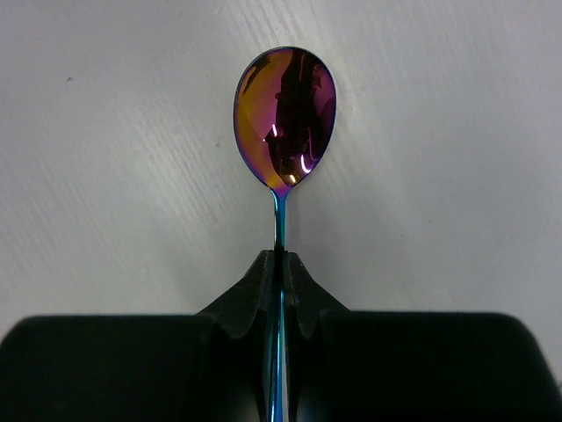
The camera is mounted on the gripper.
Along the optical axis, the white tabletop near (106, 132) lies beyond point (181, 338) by 123 millimeters.
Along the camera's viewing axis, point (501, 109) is 150 millimeters out.
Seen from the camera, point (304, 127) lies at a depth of 127 millimeters.
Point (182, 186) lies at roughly 160 millimeters from the camera.
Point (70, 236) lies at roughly 165 millimeters from the camera.
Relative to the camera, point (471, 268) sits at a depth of 164 millimeters.
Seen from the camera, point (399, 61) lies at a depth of 147 millimeters.
